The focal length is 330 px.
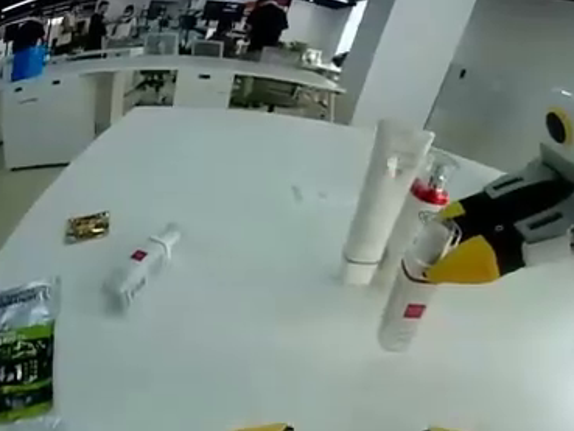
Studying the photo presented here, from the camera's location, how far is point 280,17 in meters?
3.619

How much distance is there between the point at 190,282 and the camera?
1.071 feet

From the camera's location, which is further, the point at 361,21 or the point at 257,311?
the point at 361,21

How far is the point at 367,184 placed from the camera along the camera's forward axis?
310 mm

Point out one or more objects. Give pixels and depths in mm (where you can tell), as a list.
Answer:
- gold sachet (89, 224): 386 mm
- tall white tube (380, 206): 310 mm
- clear cap (430, 243)
- green packet (13, 349)
- small white tube (145, 263): 303 mm
- white table (241, 372): 244 mm

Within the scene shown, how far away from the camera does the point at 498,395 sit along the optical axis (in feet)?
0.789

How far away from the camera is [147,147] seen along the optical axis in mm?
639

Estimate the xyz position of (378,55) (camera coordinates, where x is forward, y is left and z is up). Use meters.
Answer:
(2.349, -0.645, 1.314)

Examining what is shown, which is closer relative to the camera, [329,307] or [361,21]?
[329,307]

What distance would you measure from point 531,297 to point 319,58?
519.3 centimetres

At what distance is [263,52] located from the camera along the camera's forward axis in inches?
120.39

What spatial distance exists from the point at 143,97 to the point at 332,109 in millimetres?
2847

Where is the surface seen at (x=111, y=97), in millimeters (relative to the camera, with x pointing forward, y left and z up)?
(2595, 1656, 1142)

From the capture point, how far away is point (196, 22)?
4284 mm

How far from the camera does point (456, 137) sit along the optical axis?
294.7cm

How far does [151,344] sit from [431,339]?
10.91 inches

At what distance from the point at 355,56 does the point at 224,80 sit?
1.225 meters

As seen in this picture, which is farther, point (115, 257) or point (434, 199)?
point (115, 257)
